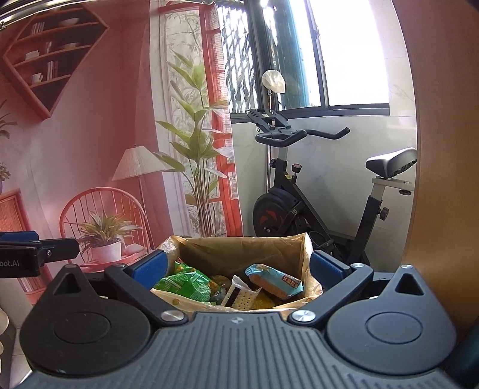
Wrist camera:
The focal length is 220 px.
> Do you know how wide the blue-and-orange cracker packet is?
Just about 4.3 cm.
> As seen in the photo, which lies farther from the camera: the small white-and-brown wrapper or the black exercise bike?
the black exercise bike
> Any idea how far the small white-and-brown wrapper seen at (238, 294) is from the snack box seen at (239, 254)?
11.3 cm
